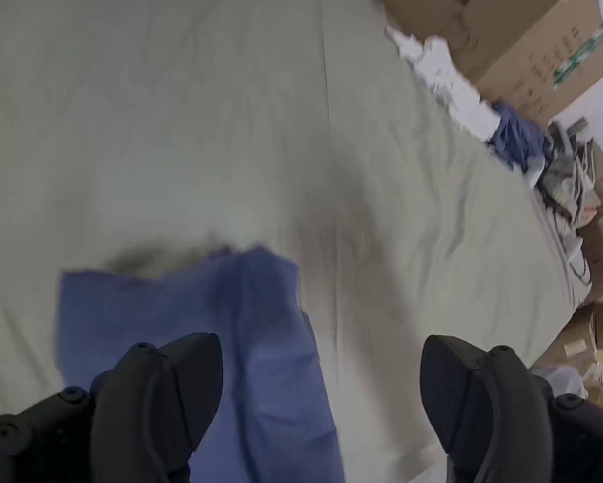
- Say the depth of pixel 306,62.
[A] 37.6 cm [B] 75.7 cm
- [A] 37.6 cm
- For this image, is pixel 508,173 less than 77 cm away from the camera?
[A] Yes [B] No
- [A] Yes
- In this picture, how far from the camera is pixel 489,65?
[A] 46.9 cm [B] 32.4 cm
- [A] 46.9 cm
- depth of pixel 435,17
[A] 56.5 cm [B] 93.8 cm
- [A] 56.5 cm
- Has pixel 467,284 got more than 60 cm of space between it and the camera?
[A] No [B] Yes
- [A] No
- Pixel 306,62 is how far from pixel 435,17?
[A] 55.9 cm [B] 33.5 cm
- [A] 55.9 cm
